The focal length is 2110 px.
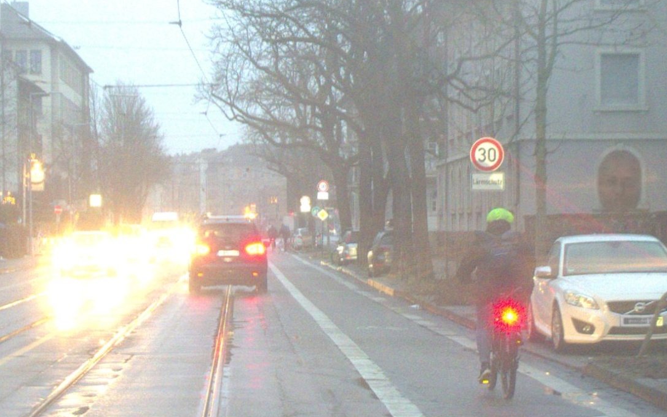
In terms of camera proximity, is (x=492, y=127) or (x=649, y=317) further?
(x=492, y=127)

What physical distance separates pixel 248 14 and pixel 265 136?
21.6 metres

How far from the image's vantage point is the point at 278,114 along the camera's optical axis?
3729cm

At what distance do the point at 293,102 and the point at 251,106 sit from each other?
0.77 meters

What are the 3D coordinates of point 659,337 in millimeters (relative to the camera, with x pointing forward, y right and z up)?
(24869, 3834, -1510)

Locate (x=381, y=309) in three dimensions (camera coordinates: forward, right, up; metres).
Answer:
(37.18, 0.85, -1.77)

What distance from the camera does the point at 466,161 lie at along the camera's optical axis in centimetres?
3719

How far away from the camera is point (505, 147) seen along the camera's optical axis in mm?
37087

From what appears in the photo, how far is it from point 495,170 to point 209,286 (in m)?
12.8

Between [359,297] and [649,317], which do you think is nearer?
[649,317]

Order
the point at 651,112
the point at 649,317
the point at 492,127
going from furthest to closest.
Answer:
the point at 651,112 → the point at 492,127 → the point at 649,317

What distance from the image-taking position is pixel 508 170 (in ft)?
122

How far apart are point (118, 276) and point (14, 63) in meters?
7.95

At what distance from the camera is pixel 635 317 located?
983 inches

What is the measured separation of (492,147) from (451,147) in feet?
2.36

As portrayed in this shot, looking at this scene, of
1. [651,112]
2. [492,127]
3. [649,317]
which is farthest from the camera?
[651,112]

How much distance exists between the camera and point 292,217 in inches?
1462

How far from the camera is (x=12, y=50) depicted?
6867 cm

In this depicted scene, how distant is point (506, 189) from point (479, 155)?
2.54ft

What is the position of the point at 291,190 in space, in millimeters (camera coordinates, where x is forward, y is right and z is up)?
(37298, -737, 313)

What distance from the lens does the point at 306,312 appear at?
122ft

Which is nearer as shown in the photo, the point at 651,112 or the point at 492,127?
the point at 492,127

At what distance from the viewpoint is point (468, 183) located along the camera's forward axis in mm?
37115
